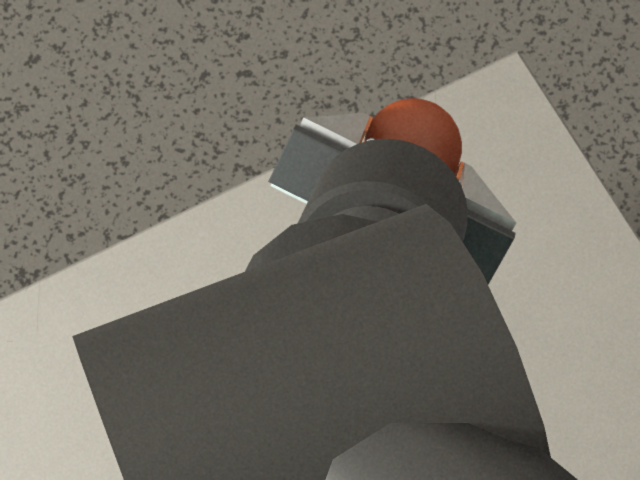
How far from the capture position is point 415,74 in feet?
5.612

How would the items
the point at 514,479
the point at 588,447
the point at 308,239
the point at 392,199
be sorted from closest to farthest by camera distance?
1. the point at 514,479
2. the point at 308,239
3. the point at 392,199
4. the point at 588,447

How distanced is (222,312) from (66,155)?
1.243 meters

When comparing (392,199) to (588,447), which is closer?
(392,199)

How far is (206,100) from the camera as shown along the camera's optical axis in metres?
1.699

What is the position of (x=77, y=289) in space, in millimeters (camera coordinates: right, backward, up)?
(-135, -958, -28)

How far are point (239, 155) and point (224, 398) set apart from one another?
124.5 centimetres

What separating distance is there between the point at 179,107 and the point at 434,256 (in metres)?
1.256

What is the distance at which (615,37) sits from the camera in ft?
5.664

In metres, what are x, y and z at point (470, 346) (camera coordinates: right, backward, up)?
(0.039, -0.445, -0.028)

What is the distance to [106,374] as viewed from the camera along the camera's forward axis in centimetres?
44.8

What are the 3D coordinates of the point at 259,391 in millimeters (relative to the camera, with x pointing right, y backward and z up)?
(-15, -440, -39)

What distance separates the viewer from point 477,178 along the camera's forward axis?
0.675 metres

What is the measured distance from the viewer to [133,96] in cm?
170.1

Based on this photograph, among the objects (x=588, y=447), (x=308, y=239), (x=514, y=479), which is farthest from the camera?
(x=588, y=447)

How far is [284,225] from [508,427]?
1.755 ft

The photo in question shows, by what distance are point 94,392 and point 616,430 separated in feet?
1.755

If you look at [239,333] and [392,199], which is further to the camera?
[392,199]

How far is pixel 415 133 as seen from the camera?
677mm

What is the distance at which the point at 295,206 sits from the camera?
0.977 meters

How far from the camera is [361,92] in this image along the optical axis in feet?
5.587

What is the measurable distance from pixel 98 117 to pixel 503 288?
814mm

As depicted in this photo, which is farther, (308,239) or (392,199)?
(392,199)
